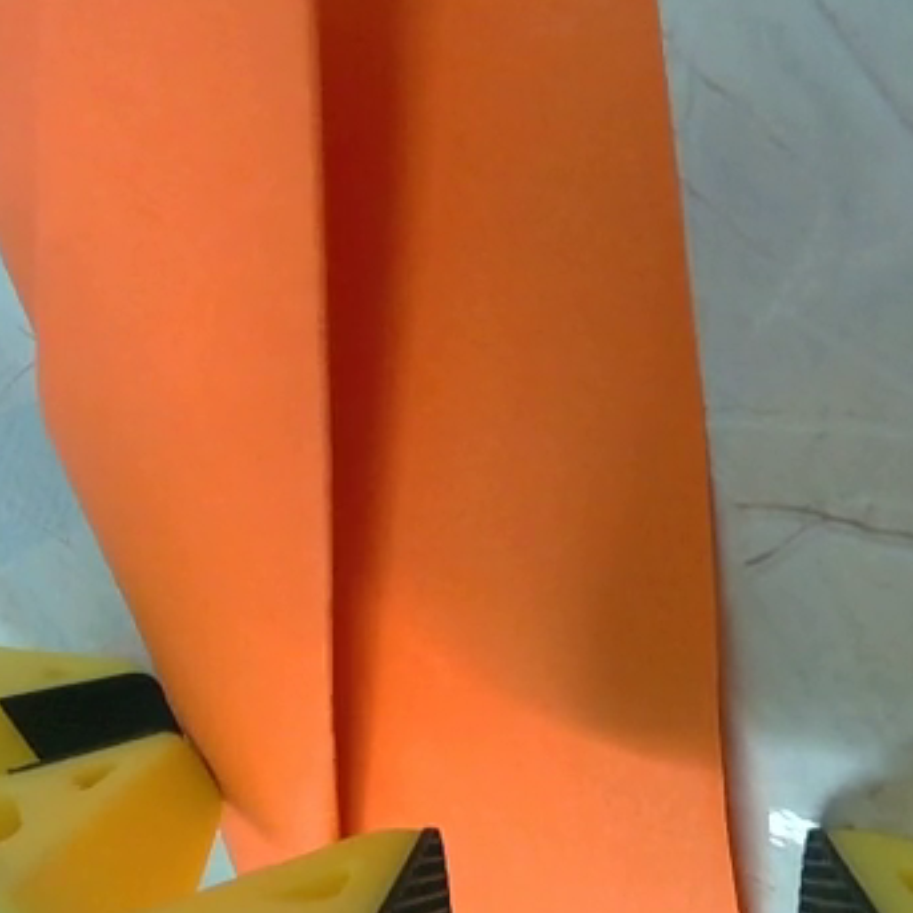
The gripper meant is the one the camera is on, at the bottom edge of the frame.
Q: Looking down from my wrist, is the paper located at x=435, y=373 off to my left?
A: Yes.
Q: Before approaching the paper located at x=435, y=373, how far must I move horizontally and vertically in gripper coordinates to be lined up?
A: 1.7cm to the left / 4.1cm up.
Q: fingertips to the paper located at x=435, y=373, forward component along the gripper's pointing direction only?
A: 1.9cm.
